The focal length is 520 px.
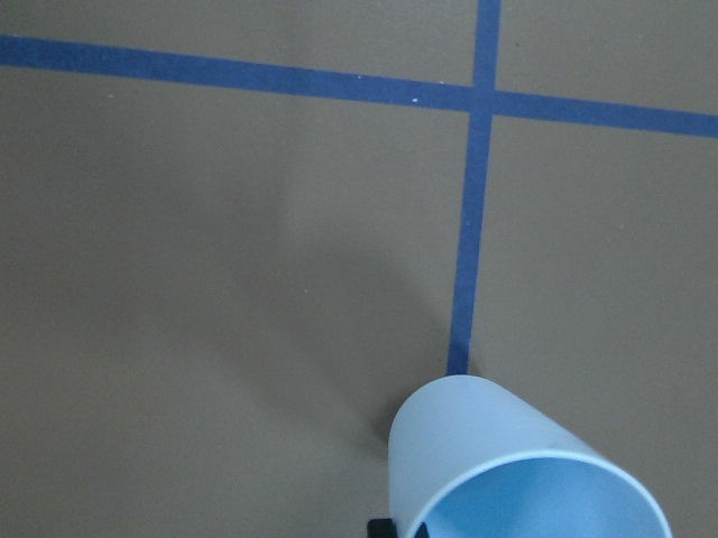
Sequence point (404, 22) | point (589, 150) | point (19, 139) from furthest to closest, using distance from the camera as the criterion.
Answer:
point (589, 150)
point (404, 22)
point (19, 139)

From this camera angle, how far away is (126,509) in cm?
20.6

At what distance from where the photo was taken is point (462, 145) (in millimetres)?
212

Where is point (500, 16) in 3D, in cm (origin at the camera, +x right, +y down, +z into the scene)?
(5.7, -10.2, 20.7)

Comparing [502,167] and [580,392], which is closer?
[502,167]

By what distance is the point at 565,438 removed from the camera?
18.7 cm

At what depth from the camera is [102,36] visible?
180mm

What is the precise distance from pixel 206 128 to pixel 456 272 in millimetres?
114

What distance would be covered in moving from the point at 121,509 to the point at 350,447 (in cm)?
9.4

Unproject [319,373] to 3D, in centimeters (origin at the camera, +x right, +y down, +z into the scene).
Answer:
(-1.6, 4.2, 21.4)

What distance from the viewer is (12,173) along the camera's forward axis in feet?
0.594

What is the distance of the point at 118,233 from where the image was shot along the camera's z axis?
0.191 metres

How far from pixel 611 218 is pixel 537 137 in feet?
0.167

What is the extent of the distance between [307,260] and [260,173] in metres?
0.038

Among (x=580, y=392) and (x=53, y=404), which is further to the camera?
(x=580, y=392)

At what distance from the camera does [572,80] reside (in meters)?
0.217

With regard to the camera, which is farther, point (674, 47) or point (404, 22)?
point (674, 47)

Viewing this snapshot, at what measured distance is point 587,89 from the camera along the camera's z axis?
0.719 feet

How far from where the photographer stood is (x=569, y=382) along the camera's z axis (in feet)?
0.781

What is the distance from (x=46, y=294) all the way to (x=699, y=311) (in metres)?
0.282

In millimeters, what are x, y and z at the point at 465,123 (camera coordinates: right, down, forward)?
(43, -60, 211)

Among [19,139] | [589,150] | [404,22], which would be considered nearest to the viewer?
[19,139]

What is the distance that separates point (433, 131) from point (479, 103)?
0.88 inches
